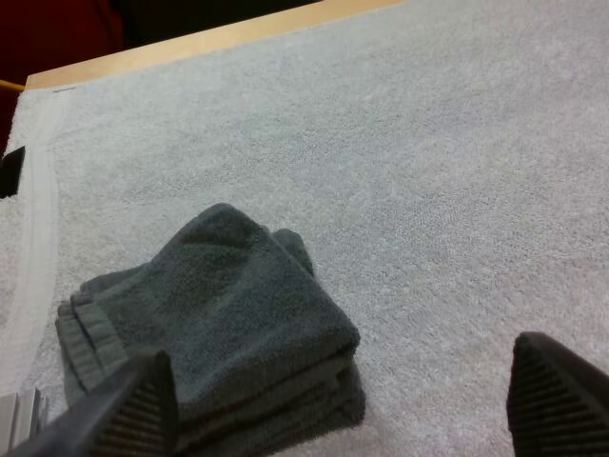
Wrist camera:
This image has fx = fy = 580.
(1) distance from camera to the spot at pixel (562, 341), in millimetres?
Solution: Around 357 mm.
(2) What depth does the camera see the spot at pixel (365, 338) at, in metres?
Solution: I'd estimate 0.382 m.
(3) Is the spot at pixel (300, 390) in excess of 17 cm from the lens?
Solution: yes
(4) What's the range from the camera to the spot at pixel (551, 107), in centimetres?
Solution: That's 50.3 cm.
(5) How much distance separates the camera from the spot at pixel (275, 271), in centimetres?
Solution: 35.2 cm.
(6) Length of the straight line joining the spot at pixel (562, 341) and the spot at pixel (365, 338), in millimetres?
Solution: ~121 mm
